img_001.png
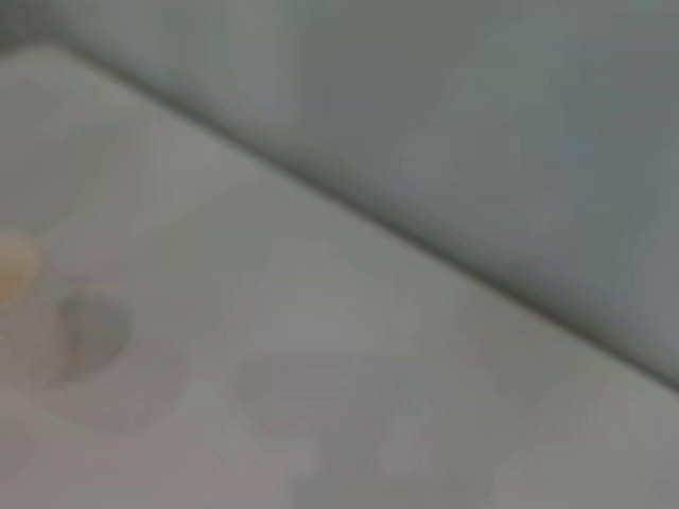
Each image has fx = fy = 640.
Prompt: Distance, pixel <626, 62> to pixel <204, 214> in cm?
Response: 32.9

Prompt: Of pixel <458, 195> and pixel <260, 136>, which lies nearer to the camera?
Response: pixel <458, 195>

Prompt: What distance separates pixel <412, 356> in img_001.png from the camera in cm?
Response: 43.3

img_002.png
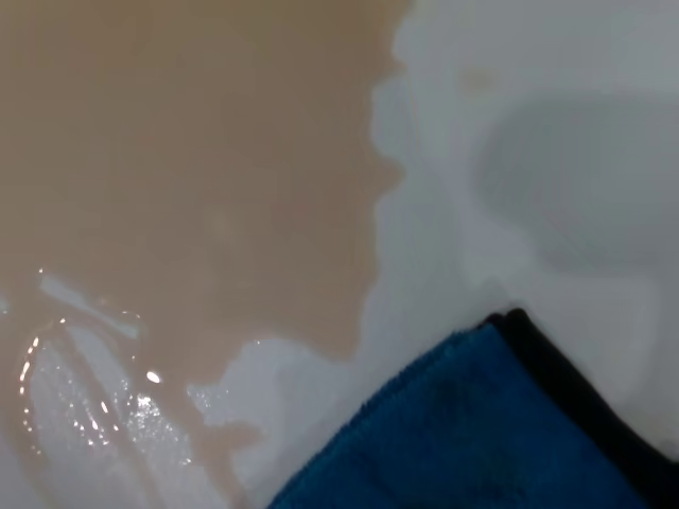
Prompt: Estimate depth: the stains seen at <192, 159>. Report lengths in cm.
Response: 18.2

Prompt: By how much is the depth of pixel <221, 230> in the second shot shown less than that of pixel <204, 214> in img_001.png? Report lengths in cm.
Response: 34.3

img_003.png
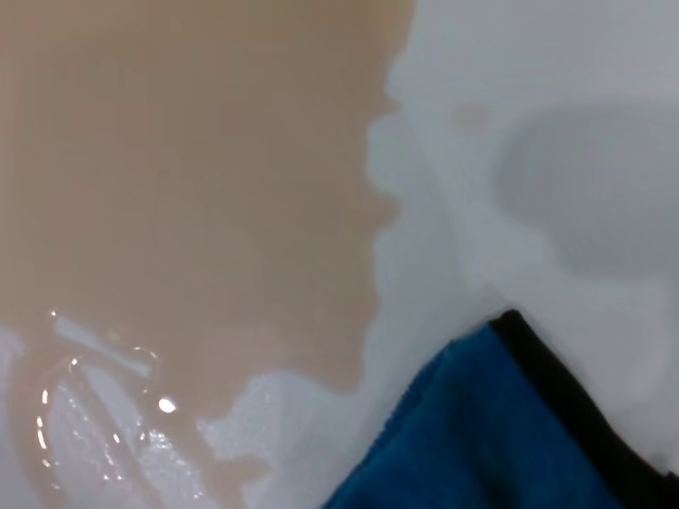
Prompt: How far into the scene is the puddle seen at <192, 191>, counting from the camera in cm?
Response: 18.9

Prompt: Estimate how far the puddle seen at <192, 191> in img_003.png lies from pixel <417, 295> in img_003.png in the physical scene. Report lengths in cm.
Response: 7.3

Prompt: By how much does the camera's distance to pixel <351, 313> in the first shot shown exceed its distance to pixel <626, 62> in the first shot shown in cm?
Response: 11.8

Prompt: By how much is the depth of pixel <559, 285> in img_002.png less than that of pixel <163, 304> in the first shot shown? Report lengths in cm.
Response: 28.0

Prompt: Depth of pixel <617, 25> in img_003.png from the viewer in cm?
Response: 18.5

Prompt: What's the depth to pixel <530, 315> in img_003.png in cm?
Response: 18.3

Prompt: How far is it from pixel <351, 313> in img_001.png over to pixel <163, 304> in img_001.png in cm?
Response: 13.4

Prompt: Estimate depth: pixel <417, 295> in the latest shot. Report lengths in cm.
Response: 18.6

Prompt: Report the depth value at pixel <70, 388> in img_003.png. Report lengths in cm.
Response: 18.9

